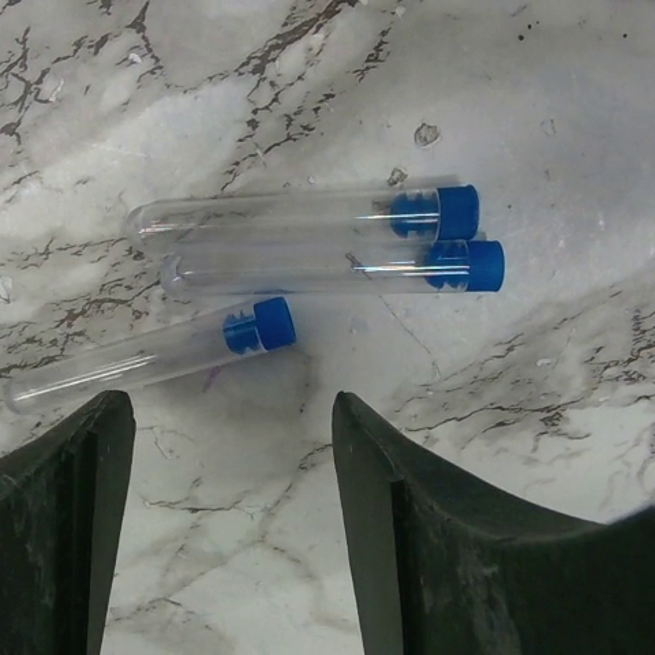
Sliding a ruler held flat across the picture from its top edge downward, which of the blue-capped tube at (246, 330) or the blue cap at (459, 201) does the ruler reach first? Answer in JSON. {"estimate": "the blue cap"}
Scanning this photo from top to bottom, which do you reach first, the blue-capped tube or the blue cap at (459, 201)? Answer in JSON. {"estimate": "the blue cap"}
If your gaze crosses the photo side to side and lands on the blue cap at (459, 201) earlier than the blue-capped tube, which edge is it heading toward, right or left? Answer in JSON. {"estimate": "left"}
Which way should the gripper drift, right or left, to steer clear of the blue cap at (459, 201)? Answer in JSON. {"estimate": "left"}
